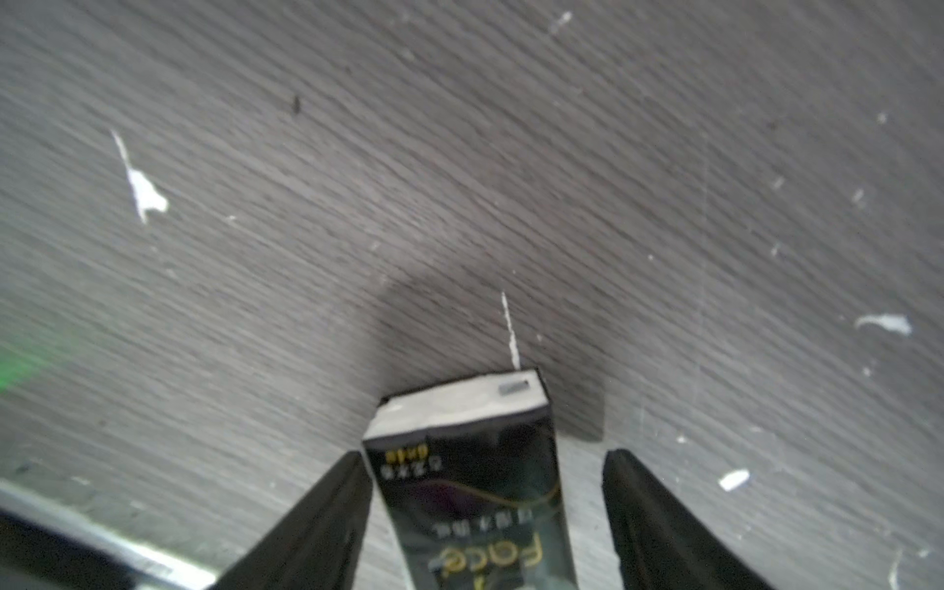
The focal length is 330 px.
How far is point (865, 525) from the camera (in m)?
0.11
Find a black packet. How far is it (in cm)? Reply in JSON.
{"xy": [460, 445], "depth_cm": 7.7}
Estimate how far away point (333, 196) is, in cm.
8.3
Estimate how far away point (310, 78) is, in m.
0.08
